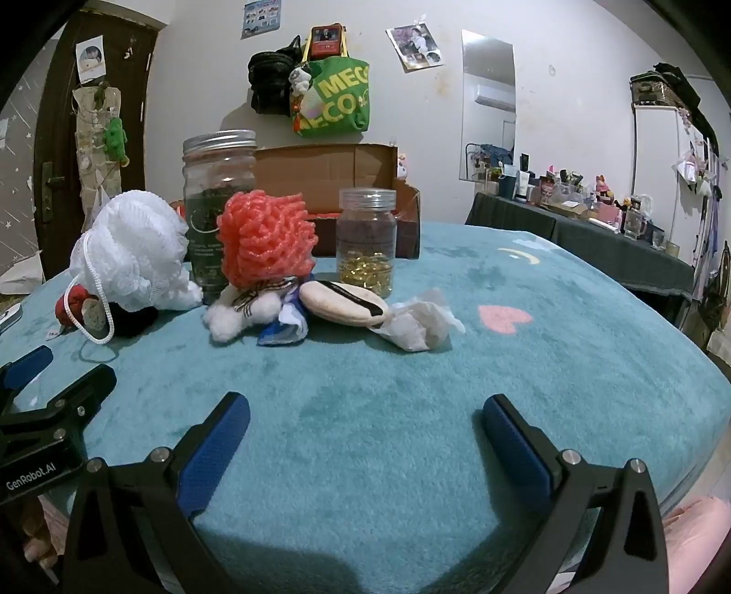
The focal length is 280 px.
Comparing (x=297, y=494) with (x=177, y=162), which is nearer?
(x=297, y=494)

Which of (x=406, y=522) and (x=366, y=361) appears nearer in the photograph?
(x=406, y=522)

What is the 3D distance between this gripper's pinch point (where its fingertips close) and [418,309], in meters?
0.057

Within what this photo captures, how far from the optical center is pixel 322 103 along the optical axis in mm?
890

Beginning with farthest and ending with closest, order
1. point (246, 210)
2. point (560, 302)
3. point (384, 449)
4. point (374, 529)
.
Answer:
point (560, 302)
point (246, 210)
point (384, 449)
point (374, 529)

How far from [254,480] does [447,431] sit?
0.079 metres

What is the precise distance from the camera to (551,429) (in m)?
0.102

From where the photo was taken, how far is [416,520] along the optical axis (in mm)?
73

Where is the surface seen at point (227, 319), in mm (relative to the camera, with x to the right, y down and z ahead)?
(-83, 1, 153)

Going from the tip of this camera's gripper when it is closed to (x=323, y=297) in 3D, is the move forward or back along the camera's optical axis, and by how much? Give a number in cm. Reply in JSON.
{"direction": "forward", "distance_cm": 3.1}

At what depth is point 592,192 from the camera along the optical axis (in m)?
1.044

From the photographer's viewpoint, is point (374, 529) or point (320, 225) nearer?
point (374, 529)

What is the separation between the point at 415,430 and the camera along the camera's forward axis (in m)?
0.108

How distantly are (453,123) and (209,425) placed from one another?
1440mm

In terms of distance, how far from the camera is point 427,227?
1.550 ft

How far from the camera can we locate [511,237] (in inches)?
18.19

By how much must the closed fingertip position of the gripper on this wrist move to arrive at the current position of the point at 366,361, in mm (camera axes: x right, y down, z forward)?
(-1, -13, 20)

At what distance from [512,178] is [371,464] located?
133.1 centimetres

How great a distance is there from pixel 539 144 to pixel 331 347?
1.591 metres

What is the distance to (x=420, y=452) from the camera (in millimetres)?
99

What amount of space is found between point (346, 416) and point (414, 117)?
53.68 inches

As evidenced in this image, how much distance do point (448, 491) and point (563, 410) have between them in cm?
7.8

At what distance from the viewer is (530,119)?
0.993m

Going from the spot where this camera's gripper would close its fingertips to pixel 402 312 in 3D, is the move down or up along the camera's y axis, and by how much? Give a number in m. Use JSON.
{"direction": "up", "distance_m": 0.039}

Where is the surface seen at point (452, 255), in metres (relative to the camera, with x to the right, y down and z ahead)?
(0.107, -0.076, 0.329)

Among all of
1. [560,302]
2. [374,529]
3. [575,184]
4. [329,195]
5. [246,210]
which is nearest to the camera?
[374,529]

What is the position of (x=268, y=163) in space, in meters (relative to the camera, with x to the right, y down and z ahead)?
(-0.187, -0.294, 0.456)
